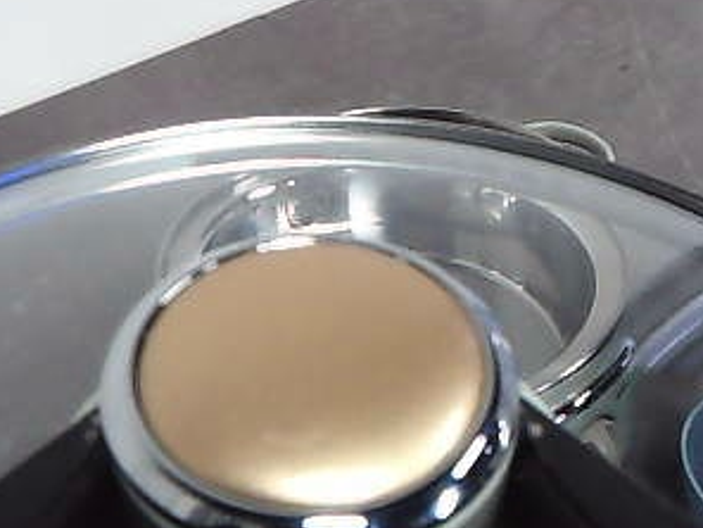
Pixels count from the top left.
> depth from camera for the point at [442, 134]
0.216 meters
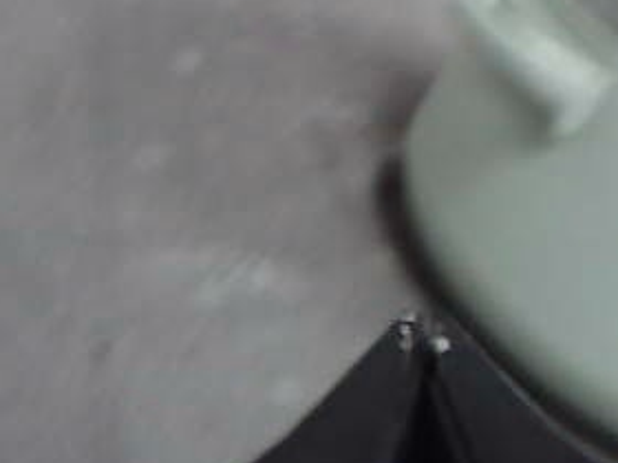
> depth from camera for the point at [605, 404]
0.346 meters
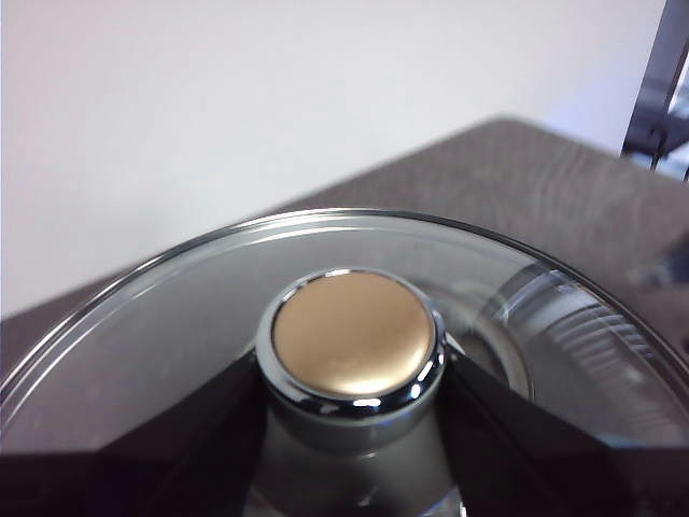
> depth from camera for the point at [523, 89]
1.098 meters
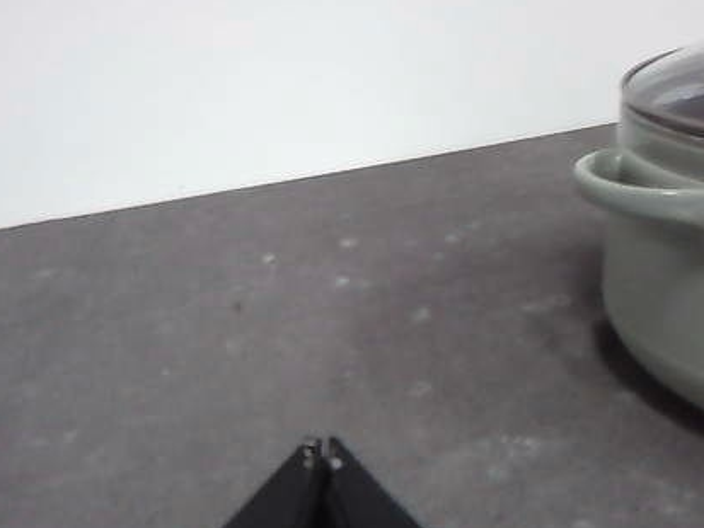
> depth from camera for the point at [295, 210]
0.698 meters
